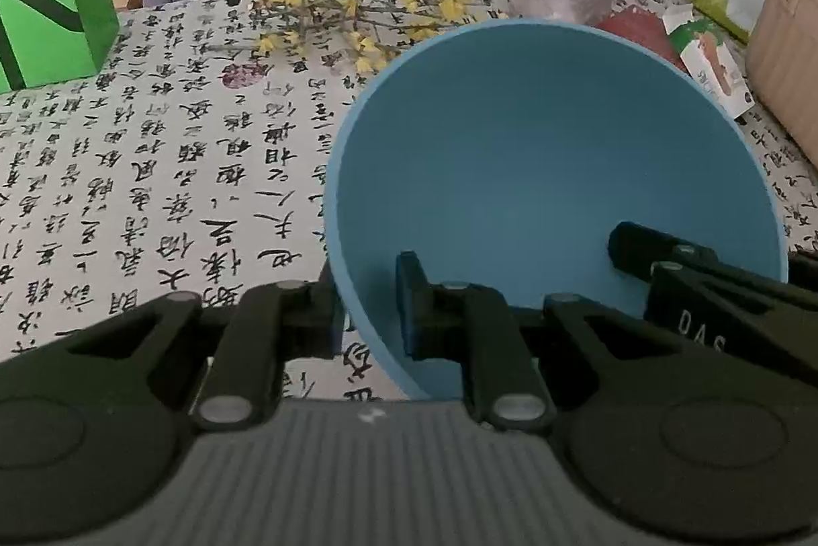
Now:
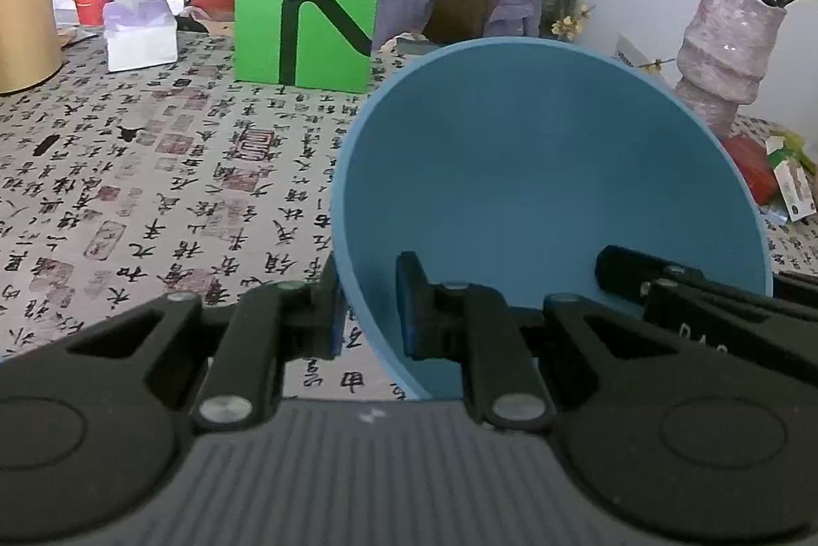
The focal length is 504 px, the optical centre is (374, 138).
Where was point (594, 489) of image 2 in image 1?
on the gripper
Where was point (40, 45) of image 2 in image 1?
out of view
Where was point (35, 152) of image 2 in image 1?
out of view
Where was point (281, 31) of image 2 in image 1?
out of view
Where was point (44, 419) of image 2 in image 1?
on the gripper
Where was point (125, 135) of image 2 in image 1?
out of view
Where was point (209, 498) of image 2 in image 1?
on the gripper
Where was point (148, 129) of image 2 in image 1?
out of view
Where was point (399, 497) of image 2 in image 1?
on the gripper
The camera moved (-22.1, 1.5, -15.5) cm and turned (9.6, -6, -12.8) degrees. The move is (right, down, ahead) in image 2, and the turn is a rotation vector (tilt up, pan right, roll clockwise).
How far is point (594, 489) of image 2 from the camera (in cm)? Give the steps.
Match in image 1: it moves with the camera, so can't triangulate
Estimated depth ≈ 4.1 cm
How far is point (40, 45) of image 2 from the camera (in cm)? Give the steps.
Match in image 1: out of view, so can't triangulate
Estimated depth ≈ 58.5 cm
